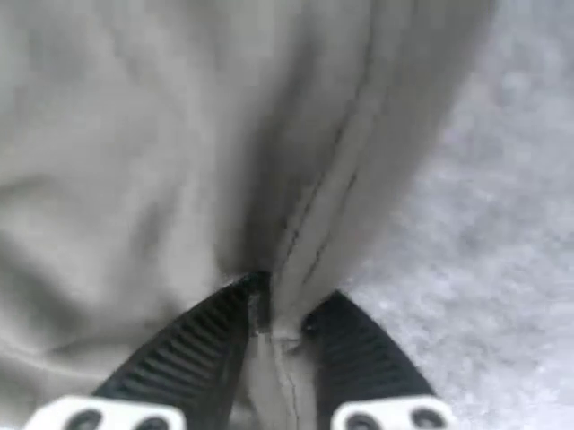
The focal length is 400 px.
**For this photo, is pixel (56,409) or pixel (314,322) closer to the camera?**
pixel (56,409)

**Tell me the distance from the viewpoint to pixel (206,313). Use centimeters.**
about 11 centimetres

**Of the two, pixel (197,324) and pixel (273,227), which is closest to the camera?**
pixel (197,324)

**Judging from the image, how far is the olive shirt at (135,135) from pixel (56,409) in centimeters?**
about 7 centimetres

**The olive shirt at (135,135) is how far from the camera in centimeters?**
about 11 centimetres

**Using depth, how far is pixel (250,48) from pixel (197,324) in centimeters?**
about 7 centimetres

